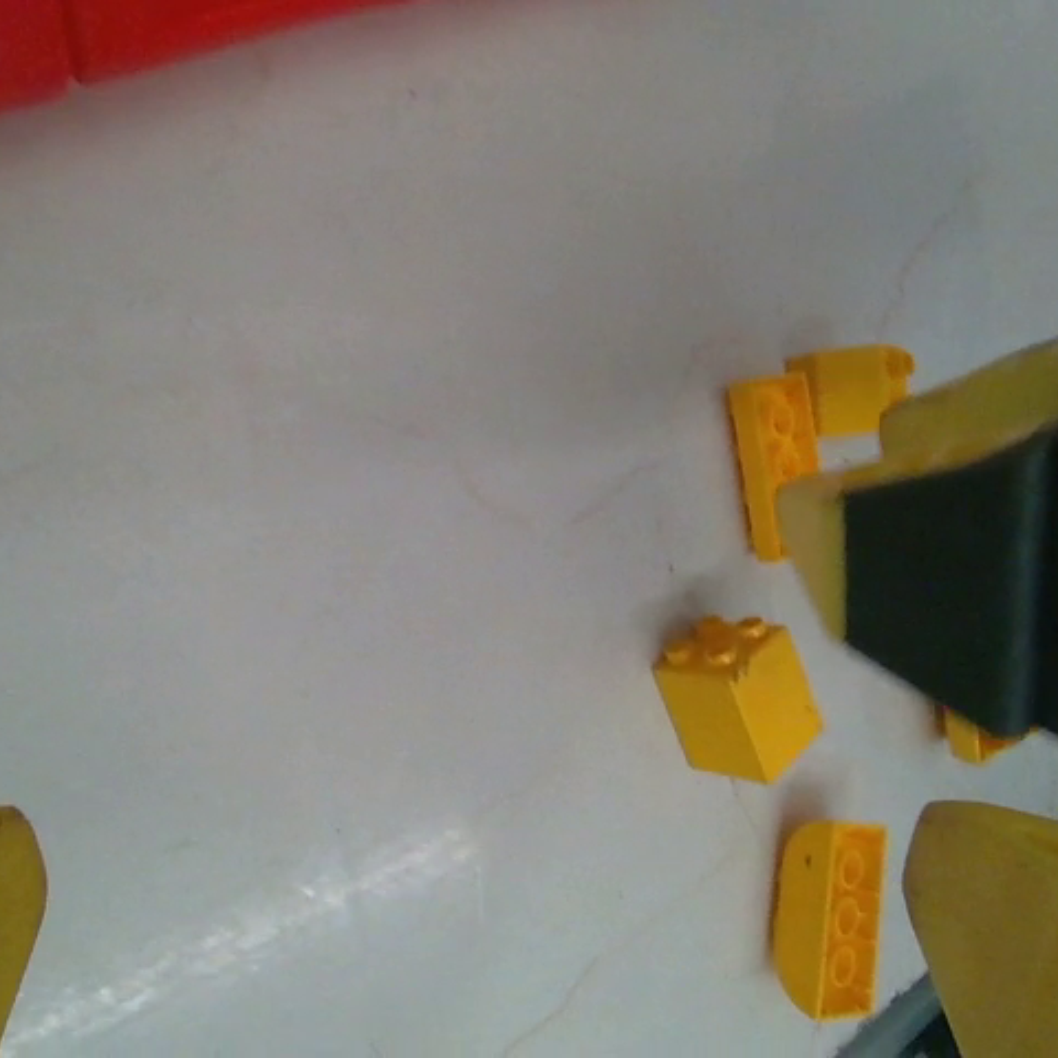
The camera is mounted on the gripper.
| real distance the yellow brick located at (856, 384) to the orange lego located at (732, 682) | 13.0cm |
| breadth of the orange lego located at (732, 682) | 4.2cm |
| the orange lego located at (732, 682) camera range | 25.4cm |
